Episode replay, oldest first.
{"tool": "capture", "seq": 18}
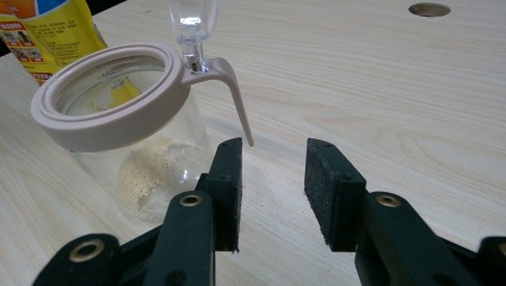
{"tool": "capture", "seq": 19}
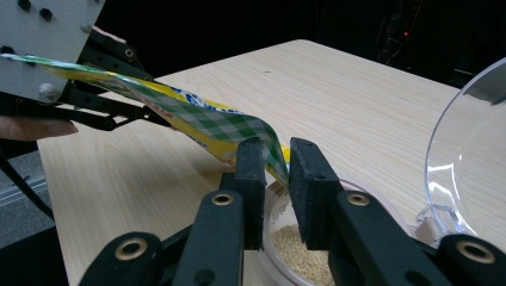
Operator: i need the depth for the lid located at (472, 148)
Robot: 12.1 cm
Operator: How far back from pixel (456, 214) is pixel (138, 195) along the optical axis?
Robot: 14.9 cm
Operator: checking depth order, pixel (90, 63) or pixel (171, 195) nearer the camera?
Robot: pixel (90, 63)
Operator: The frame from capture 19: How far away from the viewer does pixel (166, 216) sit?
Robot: 24.6 cm
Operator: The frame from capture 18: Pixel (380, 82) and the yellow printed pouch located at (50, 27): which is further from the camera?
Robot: pixel (380, 82)
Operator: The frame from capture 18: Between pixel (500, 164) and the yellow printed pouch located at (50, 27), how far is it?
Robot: 35.3 cm
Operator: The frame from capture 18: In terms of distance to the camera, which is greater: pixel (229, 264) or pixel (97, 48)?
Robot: pixel (97, 48)
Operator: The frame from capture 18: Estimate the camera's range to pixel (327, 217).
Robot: 8.0 cm
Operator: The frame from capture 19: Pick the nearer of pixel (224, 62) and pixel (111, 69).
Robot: pixel (111, 69)
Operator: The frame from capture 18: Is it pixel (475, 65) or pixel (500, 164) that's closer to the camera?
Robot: pixel (500, 164)
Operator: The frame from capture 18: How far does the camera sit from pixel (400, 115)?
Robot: 22.4 cm
